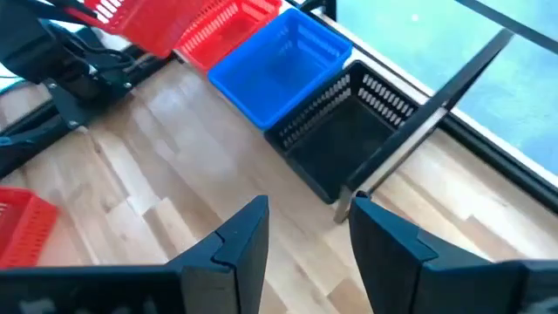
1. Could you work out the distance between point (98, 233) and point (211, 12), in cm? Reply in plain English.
As the crow flies, point (98, 233) to point (211, 12) is 38.1 cm.
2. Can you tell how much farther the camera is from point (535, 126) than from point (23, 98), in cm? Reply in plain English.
Relative to point (23, 98), point (535, 126) is further back by 74.3 cm.
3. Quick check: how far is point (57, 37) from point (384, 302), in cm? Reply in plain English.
A string stretched from point (57, 37) to point (384, 302) would measure 49.5 cm.
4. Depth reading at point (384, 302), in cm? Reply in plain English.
Measured from the camera, point (384, 302) is 7.8 cm away.
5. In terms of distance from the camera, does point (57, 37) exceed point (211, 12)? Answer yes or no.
No
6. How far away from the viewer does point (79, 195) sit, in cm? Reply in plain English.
The estimated depth of point (79, 195) from the camera is 43.2 cm.
